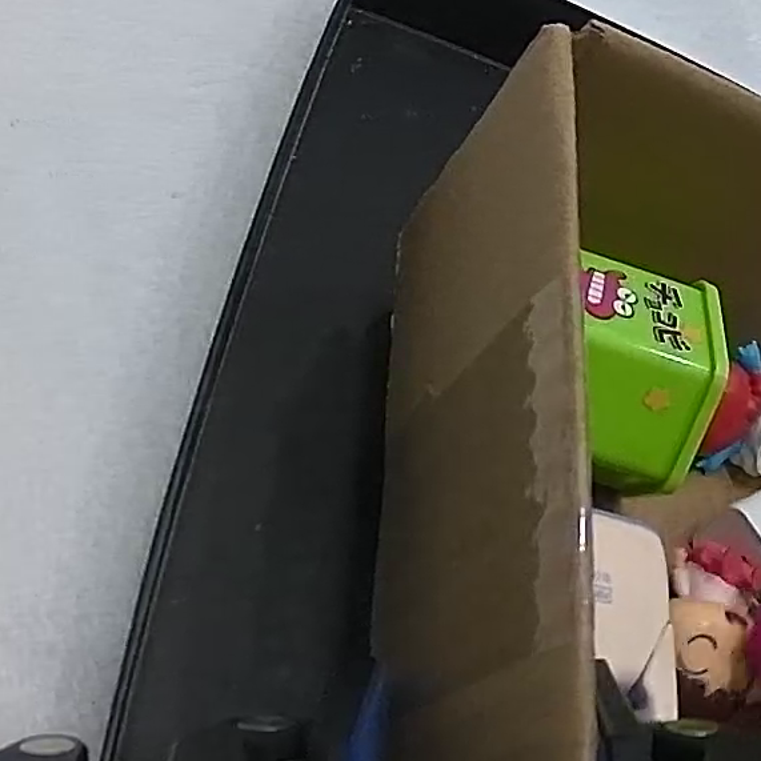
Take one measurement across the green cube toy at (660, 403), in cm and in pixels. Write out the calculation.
Actual span ~ 4.9 cm
Edges: (651, 274), (667, 491)
Span in pixels = sqrt((667 - 651)**2 + (491 - 274)**2) = 218 px
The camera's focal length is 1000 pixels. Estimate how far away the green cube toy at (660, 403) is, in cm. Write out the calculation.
Distance = focal length * actual span / span in pixels = 1000 * 4.9 / 218 = 22.5 cm
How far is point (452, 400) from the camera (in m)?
0.172
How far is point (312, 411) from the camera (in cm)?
22.9
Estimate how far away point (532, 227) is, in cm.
15.9
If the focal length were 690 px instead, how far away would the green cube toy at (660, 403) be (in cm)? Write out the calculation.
Distance = focal length * actual span / span in pixels = 690 * 4.9 / 218 = 15.5 cm
